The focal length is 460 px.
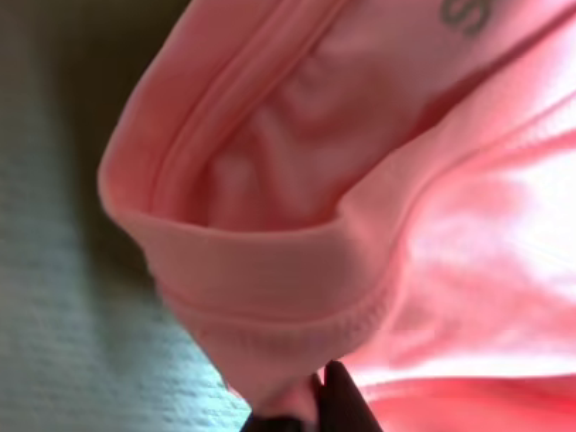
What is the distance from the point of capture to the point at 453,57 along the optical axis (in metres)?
0.091

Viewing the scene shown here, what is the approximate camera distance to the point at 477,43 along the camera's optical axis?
9.1 cm

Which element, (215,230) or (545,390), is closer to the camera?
(215,230)

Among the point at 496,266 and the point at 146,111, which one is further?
the point at 496,266

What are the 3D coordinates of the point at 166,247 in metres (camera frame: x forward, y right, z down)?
(0.093, -0.024, 0.006)

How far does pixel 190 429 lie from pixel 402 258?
0.067 metres

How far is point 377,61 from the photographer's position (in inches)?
3.54

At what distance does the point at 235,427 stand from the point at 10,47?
9.6 cm

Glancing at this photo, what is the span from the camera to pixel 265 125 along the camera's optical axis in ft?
0.300

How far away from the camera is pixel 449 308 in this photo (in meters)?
0.107

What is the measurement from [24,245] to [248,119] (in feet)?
0.170

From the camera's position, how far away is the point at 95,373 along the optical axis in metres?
0.104

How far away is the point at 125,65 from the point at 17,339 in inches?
2.46

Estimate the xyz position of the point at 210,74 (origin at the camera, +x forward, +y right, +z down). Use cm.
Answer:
(8.6, -1.4, -2.6)

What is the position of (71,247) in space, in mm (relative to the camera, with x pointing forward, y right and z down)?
(95, -44, 6)

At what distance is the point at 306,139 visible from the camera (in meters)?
0.093

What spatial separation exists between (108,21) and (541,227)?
0.334 feet

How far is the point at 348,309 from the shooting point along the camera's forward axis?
3.86 inches

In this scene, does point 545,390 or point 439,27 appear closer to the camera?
point 439,27

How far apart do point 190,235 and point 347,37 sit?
0.049m

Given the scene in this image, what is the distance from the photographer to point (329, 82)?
0.090 m
